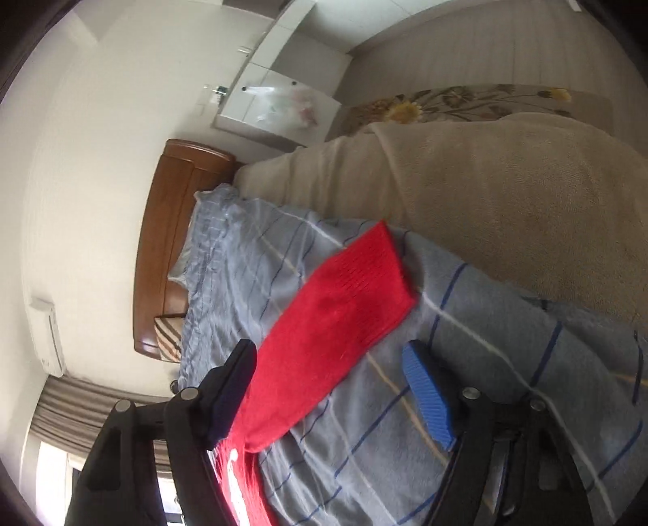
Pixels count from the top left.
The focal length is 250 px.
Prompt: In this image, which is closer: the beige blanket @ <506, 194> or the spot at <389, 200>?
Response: The beige blanket @ <506, 194>.

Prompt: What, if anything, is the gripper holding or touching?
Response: The gripper does not appear to be holding anything, although one of its jaws overlaps the red fabric in view.

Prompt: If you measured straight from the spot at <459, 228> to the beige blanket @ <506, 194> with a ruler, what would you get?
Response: 3.9 centimeters.

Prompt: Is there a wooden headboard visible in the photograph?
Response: Yes, there is.

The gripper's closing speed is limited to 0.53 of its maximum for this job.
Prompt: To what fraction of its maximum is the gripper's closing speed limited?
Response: The closing speed is limited to 0.53 of its maximum.

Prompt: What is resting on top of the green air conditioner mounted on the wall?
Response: The wall-mounted unit is white rather than green, and nothing can be seen resting on it.

